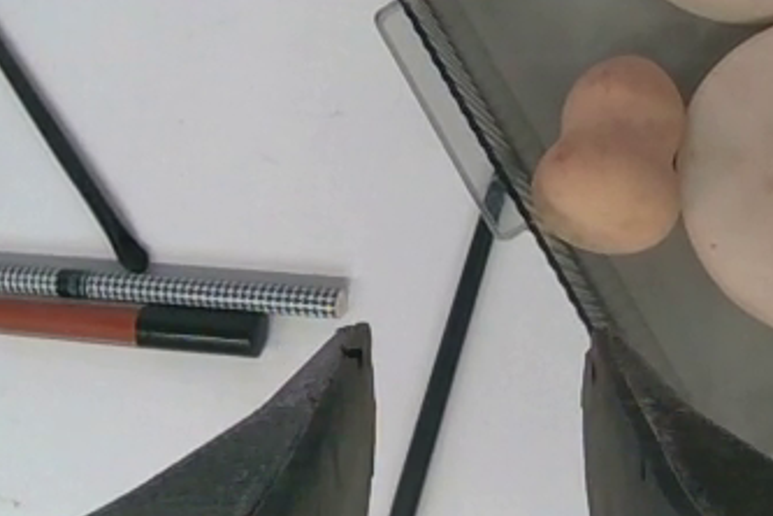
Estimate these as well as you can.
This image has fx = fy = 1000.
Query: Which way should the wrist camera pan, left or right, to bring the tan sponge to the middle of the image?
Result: right
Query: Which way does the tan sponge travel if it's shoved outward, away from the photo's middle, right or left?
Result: right
